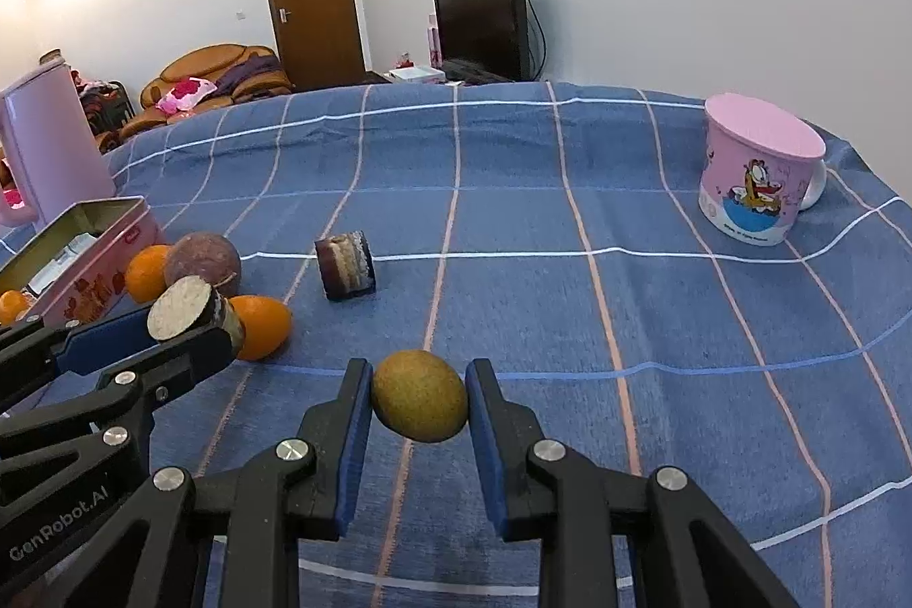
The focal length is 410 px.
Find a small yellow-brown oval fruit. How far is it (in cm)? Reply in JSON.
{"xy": [419, 395], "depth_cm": 10.4}
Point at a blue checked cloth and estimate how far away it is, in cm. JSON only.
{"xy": [545, 271], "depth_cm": 22.7}
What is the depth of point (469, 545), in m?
0.116
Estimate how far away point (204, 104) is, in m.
2.687
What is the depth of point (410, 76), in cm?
201.5
